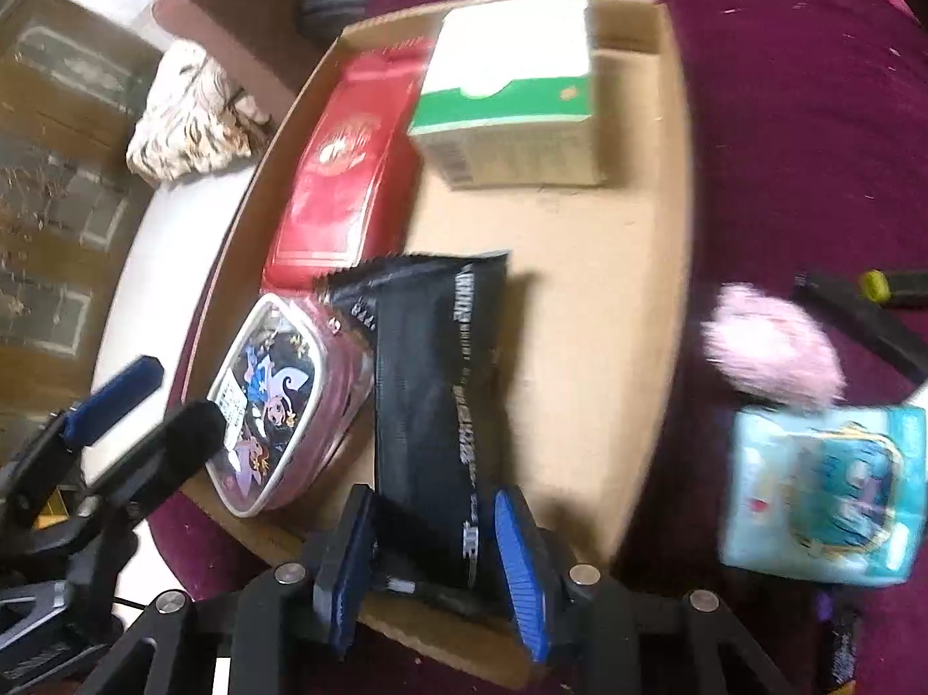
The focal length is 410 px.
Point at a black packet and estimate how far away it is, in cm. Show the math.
Location: (430, 314)
Edge pixels: (408, 558), (412, 254)
Span in the image = sqrt((412 - 408)^2 + (558 - 254)^2) = 304 px
True span ≈ 9.6 cm
Depth = focal length * true span / span in the image = 410 * 9.6 / 304 = 12.9 cm
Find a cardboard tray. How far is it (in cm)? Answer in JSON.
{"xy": [599, 263], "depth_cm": 13.8}
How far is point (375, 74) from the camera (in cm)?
18.0
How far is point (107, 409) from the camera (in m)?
0.14
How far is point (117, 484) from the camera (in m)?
0.09
